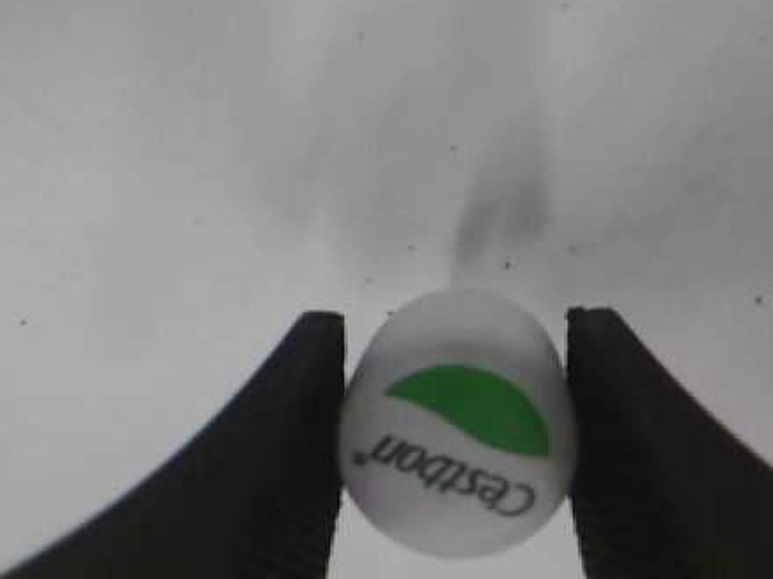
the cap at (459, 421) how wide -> 2.8 cm.
